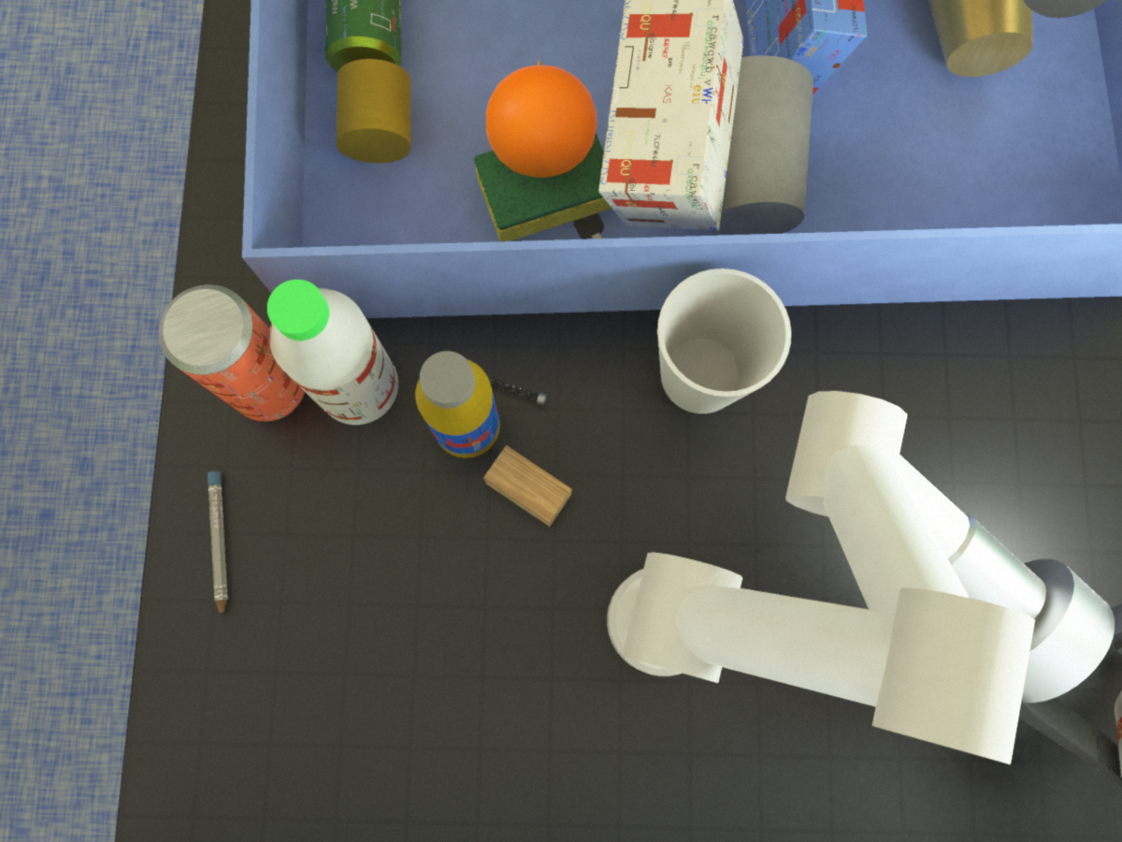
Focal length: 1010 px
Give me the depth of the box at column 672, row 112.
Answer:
I'd estimate 58.7cm.
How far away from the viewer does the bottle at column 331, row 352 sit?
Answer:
It's about 56.4cm away.
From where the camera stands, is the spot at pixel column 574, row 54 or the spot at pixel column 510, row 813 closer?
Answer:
The nearer one is the spot at pixel column 510, row 813.
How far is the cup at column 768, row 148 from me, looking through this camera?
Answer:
It's roughly 64.7cm from the lens.
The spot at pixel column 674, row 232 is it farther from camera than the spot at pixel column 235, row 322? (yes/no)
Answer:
yes
